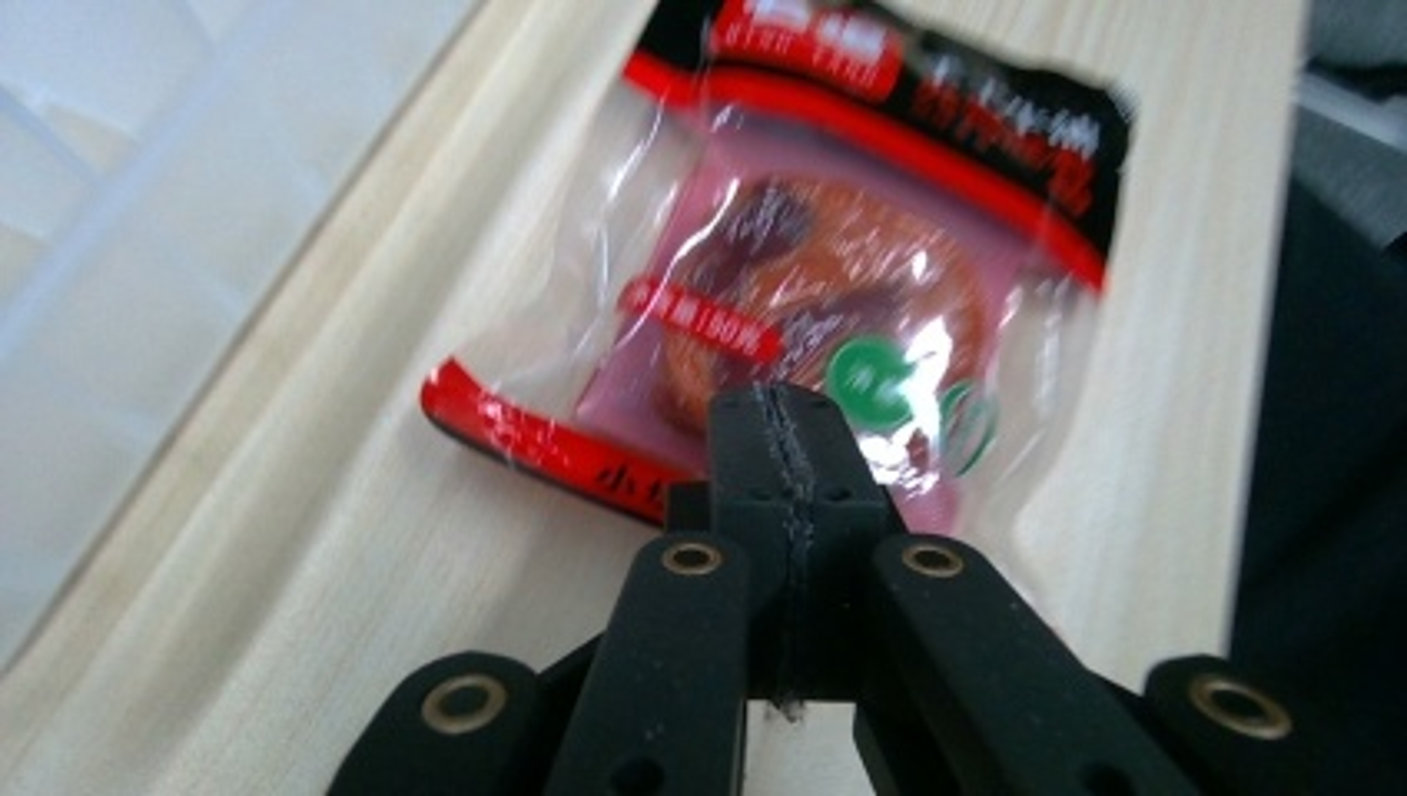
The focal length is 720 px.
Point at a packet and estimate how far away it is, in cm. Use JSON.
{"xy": [814, 266], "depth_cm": 12.9}
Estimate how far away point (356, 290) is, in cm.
14.4
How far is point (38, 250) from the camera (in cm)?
13.8
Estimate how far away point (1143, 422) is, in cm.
15.4
